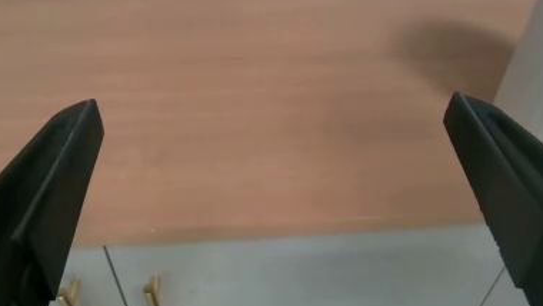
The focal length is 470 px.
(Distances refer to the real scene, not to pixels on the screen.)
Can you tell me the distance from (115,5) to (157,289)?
461 millimetres

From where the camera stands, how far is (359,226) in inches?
16.06

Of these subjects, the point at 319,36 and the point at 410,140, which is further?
the point at 319,36

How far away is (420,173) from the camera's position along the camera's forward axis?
0.45 meters

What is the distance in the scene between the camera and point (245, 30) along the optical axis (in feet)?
2.12

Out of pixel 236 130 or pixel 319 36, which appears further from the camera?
pixel 319 36

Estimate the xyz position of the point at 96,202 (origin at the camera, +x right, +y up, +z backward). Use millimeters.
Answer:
(-157, -44, -406)

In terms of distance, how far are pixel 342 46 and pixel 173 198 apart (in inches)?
12.99

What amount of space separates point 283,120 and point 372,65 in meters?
0.16

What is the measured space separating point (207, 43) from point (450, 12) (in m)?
0.37

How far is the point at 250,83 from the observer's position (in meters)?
0.55

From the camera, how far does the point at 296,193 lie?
1.407 feet

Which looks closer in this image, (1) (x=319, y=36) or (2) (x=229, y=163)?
(2) (x=229, y=163)

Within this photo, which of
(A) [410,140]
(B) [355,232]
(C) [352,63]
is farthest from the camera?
(C) [352,63]

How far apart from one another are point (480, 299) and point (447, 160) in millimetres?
199

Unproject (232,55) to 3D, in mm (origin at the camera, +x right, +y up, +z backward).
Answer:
(-52, 127, -598)

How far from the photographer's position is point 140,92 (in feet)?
1.74

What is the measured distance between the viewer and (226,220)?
401mm

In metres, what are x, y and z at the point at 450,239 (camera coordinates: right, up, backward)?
(0.164, -0.079, -0.440)

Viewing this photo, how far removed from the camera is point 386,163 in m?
0.46

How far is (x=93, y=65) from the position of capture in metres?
0.57

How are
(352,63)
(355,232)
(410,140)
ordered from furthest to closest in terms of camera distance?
1. (352,63)
2. (410,140)
3. (355,232)

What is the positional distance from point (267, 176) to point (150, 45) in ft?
0.94
